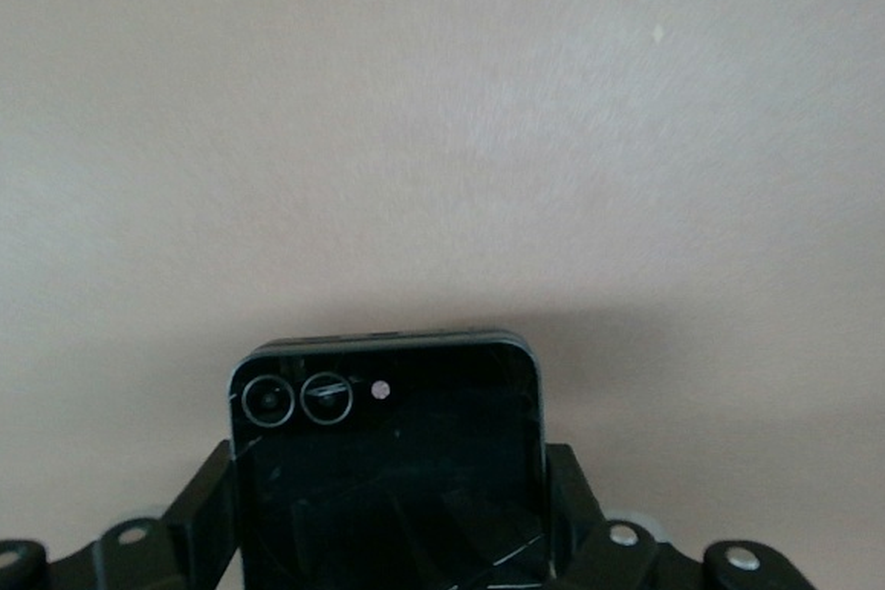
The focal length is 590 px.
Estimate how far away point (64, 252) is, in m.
0.197
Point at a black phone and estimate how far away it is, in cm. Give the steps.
Position in the image: (389, 448)
Endpoints: (237, 476), (544, 463)
Span in the image = sqrt((544 - 237)^2 + (476 - 463)^2) = 307 px
Actual span: about 6.8 cm
Depth = focal length * actual span / span in the image = 590 * 6.8 / 307 = 13.1 cm
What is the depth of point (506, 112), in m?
0.182
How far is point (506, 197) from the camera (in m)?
0.182
